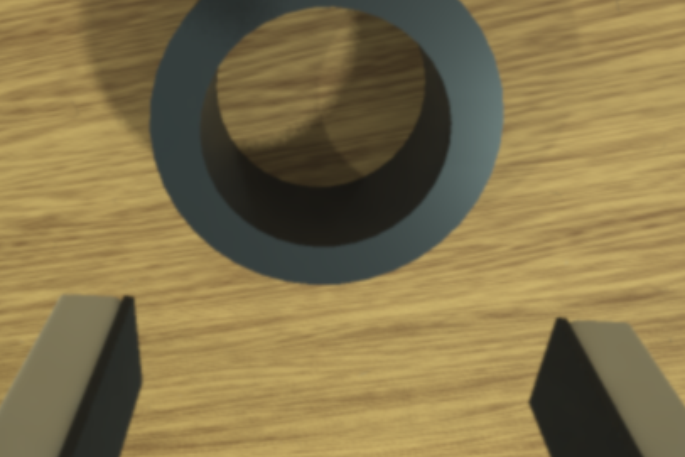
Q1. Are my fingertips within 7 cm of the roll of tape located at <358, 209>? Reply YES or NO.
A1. NO

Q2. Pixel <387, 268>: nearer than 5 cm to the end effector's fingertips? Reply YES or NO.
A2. NO

